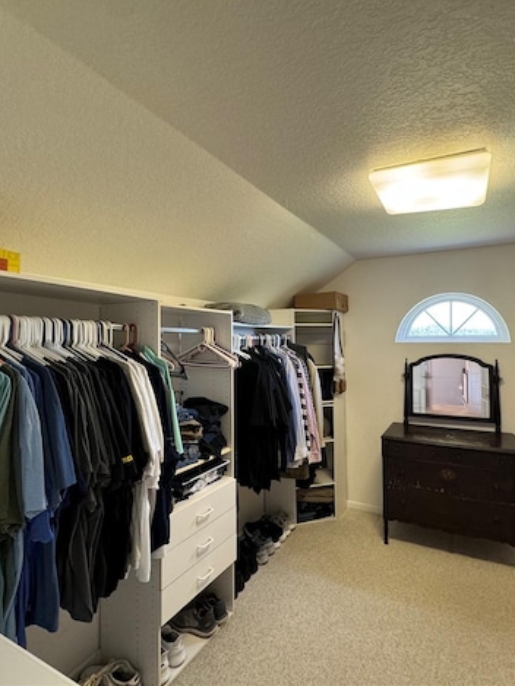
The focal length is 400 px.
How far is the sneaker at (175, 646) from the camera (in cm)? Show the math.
Edges: (166, 625), (179, 666)
Actual size across the view ≈ 20.6 cm
Size in the image = √((179 − 166)² + (666 − 625)²) = 43 px
Depth = focal length × actual size ÷ size in the image = 400 × 20.6 ÷ 43 = 191.6 cm
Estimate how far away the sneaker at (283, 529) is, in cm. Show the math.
Edges: (265, 512), (280, 543)
Actual size across the view ≈ 27.8 cm
Size in the image = √((280 − 265)² + (543 − 512)²) = 34 px
Depth = focal length × actual size ÷ size in the image = 400 × 27.8 ÷ 34 = 327.1 cm
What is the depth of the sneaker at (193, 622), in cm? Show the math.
Edges: (169, 623), (217, 624)
Actual size across the view ≈ 25.3 cm
Size in the image = √((217 − 169)² + (624 − 623)²) = 48 px
Depth = focal length × actual size ÷ size in the image = 400 × 25.3 ÷ 48 = 210.8 cm
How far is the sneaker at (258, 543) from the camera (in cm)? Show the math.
Edges: (247, 523), (266, 564)
Actual size across the view ≈ 32.0 cm
Size in the image = √((266 − 247)² + (564 − 523)²) = 45 px
Depth = focal length × actual size ÷ size in the image = 400 × 32.0 ÷ 45 = 284.4 cm
